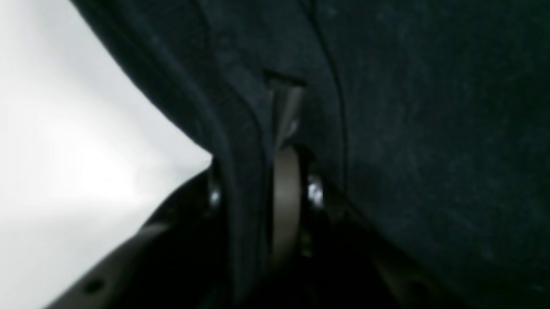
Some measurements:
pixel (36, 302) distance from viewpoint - 5.5 inches
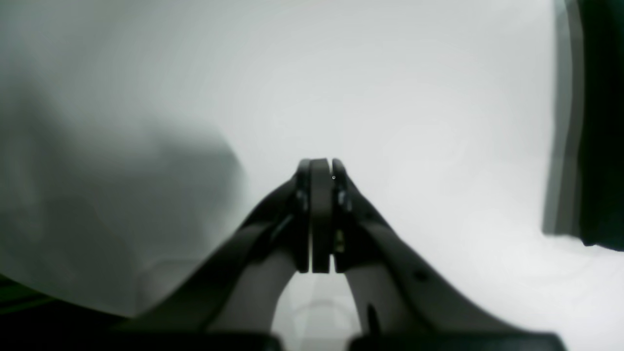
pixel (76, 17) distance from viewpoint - 7.5 inches
